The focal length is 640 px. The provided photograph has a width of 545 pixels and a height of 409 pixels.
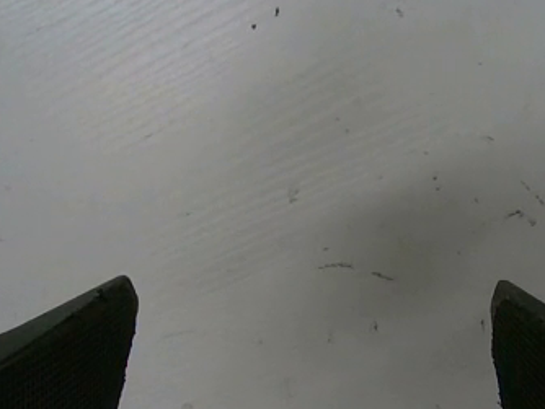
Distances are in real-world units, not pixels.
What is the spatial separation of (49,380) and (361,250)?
0.639ft

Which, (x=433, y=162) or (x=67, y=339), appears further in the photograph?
(x=433, y=162)

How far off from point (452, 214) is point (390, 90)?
0.06 meters

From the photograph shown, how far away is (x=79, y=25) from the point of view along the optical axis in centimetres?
27.0

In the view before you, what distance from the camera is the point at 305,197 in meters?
0.28

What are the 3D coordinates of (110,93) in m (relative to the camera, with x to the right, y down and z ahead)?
(-0.067, -0.046, 0.276)

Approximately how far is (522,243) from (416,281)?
0.05 metres

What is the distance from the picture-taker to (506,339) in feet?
0.42

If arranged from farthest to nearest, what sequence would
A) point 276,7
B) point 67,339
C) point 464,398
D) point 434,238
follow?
point 464,398, point 434,238, point 276,7, point 67,339

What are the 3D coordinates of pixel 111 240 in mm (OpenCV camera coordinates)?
(-71, 16, 293)

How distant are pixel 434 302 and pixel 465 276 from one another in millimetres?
19

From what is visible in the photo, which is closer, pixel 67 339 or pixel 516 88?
pixel 67 339

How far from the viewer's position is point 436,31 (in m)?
0.26

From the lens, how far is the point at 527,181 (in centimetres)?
27.6

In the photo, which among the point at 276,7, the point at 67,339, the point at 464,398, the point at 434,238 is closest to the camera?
the point at 67,339

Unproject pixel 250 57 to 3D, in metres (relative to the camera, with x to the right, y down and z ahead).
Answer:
(-0.008, -0.061, 0.269)

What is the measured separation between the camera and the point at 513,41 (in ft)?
0.86

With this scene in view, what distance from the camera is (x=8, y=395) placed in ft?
0.32

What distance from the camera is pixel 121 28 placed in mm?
269

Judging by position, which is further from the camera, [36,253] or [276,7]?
[36,253]

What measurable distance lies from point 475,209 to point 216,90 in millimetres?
125

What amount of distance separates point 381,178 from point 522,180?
0.209 feet

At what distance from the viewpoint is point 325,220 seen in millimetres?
285
